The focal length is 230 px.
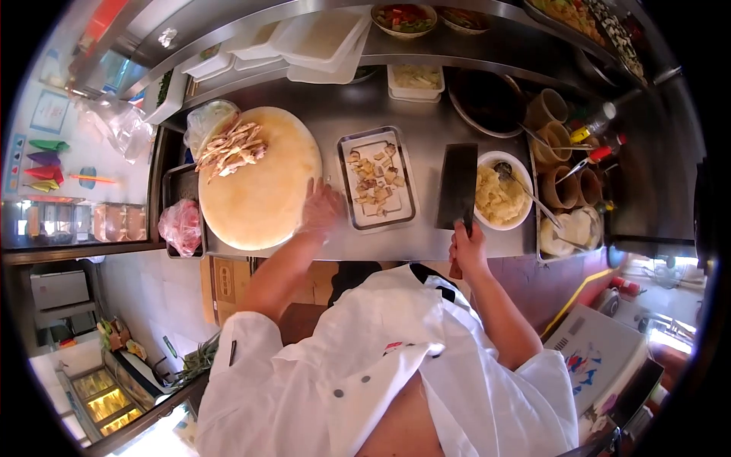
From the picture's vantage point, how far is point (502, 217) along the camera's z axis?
1.867 feet

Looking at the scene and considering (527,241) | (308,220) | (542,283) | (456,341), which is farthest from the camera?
(542,283)

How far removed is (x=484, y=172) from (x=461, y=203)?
0.166 meters

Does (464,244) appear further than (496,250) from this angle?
No

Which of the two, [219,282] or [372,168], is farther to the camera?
[219,282]

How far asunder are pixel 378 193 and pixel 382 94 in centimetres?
35.7

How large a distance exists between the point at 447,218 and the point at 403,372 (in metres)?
0.403

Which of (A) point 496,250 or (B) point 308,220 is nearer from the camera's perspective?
(B) point 308,220

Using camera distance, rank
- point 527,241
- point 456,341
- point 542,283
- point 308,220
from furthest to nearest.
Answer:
point 542,283 > point 527,241 > point 308,220 > point 456,341

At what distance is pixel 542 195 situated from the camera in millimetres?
609

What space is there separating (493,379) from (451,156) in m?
0.483

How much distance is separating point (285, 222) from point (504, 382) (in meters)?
0.638

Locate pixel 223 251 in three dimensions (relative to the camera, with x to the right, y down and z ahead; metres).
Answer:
(-0.530, 0.133, 0.809)

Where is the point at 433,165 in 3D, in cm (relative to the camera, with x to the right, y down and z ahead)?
(25.0, -17.2, 73.2)

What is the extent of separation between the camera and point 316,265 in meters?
1.579

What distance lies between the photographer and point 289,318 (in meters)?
1.731

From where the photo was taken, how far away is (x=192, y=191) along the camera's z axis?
791 mm

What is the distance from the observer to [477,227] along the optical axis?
470 millimetres

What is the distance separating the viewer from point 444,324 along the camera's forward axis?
314 mm

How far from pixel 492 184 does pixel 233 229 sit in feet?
2.640

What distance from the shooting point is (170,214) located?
0.696 m

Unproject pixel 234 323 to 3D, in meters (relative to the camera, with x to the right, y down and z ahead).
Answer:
(-0.194, 0.167, 0.305)

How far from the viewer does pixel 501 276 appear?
1431 mm
